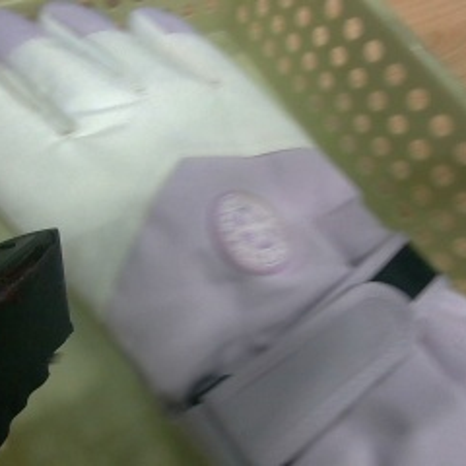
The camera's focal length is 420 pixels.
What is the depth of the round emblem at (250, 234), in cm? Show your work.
True span ≈ 2.7 cm
Endpoints: (228, 197), (272, 268)
Apparent span = √((272 - 228)² + (268 - 197)²) = 84 px
Depth = focal length · true span / apparent span = 420 · 2.7 / 84 = 13.5 cm
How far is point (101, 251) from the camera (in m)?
0.127
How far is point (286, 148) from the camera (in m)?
0.157
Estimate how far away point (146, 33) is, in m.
0.170
